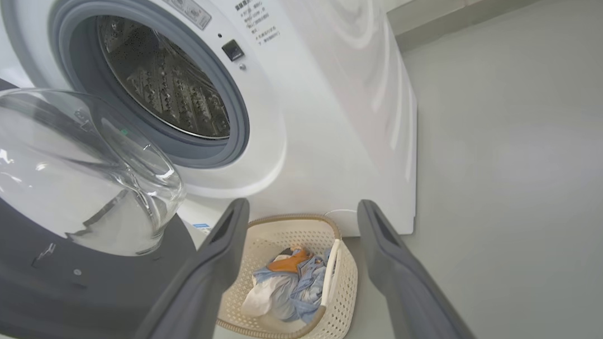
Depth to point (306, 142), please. 16.0 inches
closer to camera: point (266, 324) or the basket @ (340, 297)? the basket @ (340, 297)
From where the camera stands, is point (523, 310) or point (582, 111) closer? point (523, 310)
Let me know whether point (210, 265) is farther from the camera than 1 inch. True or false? true
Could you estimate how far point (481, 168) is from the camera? 22.8 inches
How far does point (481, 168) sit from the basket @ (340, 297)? 15.7 inches
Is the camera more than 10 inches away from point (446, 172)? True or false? true
